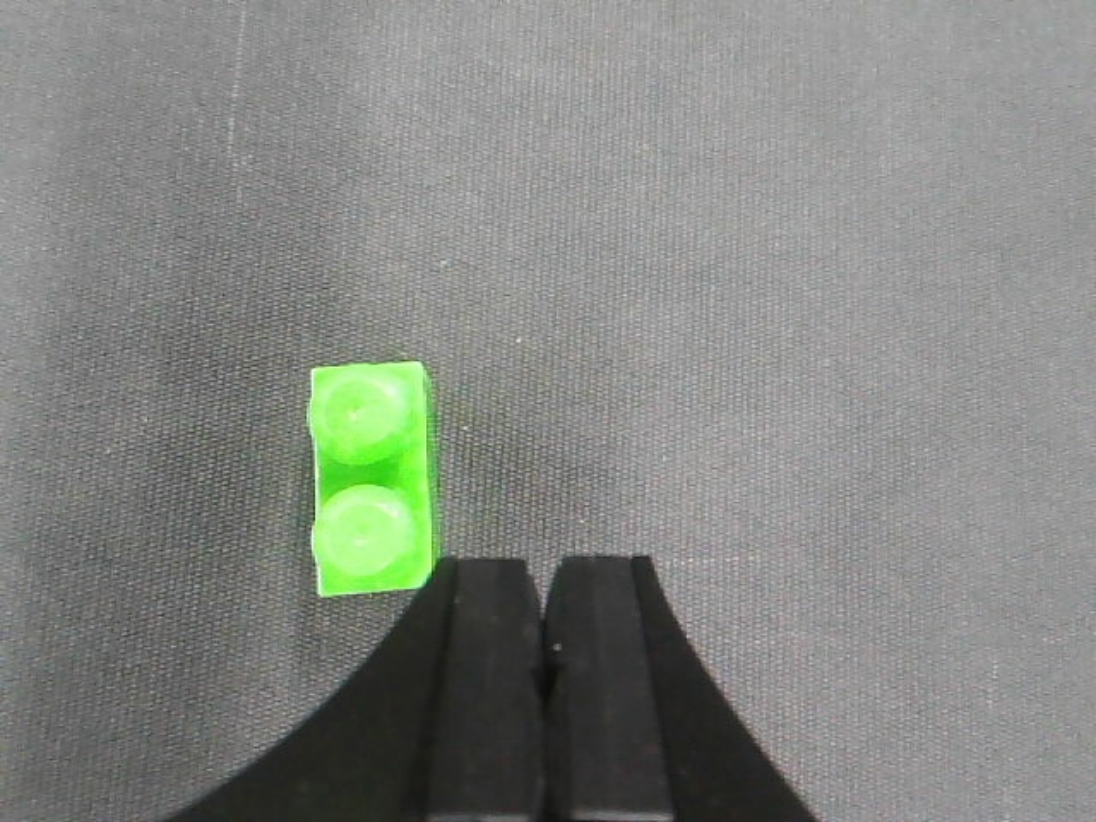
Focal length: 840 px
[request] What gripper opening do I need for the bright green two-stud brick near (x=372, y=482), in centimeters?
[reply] 3.0
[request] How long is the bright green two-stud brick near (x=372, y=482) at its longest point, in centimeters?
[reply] 5.6
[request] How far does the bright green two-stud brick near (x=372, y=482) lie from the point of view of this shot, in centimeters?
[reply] 21.4
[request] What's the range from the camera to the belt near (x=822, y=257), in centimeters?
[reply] 27.2
